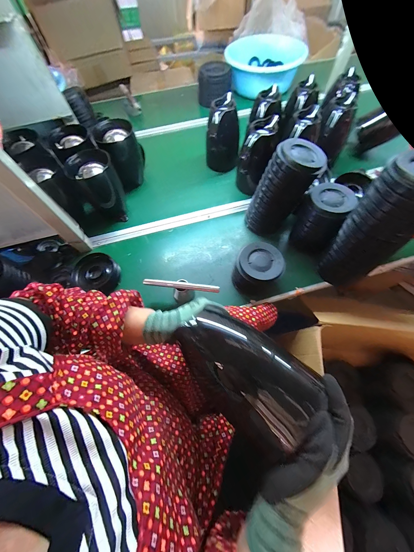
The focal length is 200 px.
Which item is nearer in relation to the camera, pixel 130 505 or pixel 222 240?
pixel 130 505

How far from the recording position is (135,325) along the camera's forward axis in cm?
32.0

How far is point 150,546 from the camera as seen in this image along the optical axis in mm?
175

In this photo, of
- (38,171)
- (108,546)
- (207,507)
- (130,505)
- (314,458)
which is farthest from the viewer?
(38,171)

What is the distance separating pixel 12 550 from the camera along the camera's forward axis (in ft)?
0.454

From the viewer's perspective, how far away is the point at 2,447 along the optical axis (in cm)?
15.7

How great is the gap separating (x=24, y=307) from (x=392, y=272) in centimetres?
147.9

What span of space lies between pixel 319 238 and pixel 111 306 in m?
0.549

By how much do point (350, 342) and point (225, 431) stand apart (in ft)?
2.063

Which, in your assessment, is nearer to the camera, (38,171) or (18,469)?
(18,469)

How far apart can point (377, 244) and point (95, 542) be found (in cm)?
62.4

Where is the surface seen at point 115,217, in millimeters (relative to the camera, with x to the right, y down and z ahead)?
(-340, -216, 749)

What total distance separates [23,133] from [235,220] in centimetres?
71.7

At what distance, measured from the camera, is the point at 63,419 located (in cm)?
19.3

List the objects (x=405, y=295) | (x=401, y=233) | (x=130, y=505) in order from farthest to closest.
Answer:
(x=405, y=295)
(x=401, y=233)
(x=130, y=505)

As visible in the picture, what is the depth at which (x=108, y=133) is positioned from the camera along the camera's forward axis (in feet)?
2.121

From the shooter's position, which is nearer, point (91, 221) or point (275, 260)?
point (275, 260)

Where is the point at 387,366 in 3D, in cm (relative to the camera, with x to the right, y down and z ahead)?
(63.3, 31.5, 70.9)

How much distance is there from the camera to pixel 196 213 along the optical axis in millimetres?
713

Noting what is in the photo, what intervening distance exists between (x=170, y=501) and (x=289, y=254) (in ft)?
1.992

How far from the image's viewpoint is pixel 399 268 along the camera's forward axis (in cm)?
104.5

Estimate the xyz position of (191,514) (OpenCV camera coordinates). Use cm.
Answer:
(-1.8, 28.3, 24.0)

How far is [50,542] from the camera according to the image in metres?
0.152
